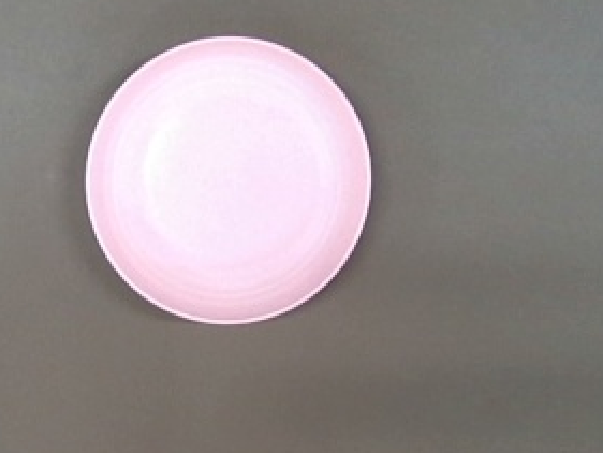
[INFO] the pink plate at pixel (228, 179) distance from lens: 24.1 inches
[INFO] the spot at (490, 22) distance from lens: 24.8 inches
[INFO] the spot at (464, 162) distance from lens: 25.1 inches
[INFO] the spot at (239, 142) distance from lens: 24.0 inches
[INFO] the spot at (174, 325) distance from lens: 24.3 inches
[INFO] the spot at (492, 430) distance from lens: 25.7 inches
